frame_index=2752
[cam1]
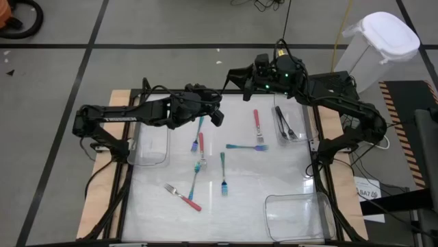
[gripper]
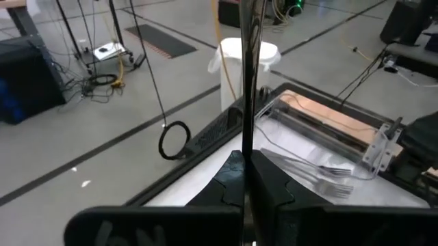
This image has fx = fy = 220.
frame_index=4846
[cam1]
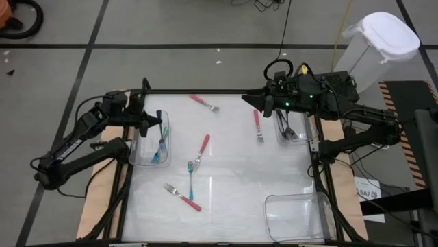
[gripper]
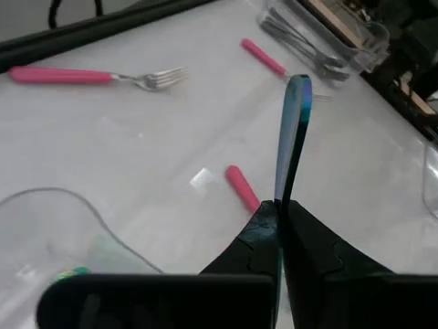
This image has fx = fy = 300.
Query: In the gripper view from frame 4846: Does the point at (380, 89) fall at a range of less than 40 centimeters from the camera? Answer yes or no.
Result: no
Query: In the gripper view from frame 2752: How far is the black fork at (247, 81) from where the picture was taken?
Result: 9 centimeters from the camera.
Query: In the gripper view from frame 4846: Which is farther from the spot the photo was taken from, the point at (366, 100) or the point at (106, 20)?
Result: The point at (366, 100) is further away.
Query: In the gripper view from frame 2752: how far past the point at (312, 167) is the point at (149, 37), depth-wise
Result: About 291 centimeters.
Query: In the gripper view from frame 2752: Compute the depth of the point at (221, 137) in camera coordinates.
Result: The depth is 59 centimeters.
